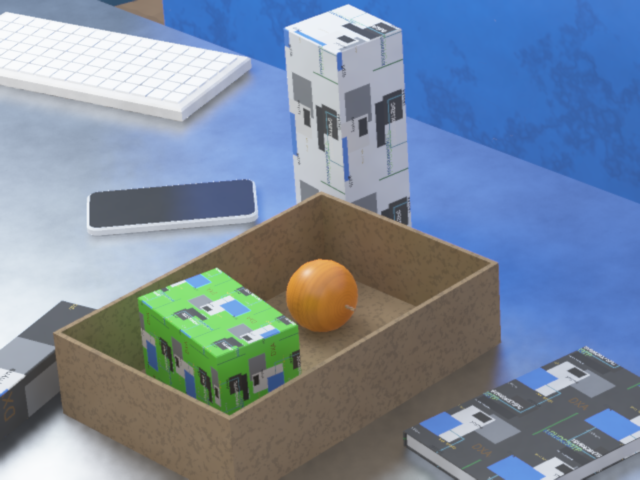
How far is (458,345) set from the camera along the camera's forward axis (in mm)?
2132

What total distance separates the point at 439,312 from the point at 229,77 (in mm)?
600

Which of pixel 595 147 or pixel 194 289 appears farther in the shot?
pixel 595 147

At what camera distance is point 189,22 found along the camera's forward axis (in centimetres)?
302.9

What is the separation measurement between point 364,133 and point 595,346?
0.905ft

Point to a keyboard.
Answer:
(112, 67)

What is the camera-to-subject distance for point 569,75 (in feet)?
8.591

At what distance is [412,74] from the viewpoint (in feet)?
9.142

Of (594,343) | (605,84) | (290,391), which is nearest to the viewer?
(290,391)

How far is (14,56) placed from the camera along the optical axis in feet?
8.816

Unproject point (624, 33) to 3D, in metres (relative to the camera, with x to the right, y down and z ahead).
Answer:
(0.291, -0.197, 2.543)

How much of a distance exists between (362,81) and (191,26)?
818 mm

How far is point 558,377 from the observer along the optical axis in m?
2.095

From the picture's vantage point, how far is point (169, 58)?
266.0 centimetres

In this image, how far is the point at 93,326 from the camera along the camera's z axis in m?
2.108

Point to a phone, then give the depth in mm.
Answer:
(171, 207), 2399 mm

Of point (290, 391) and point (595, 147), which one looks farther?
point (595, 147)

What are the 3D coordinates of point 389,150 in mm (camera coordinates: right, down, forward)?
(60, -77, 2287)

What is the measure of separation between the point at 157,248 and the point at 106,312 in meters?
0.243
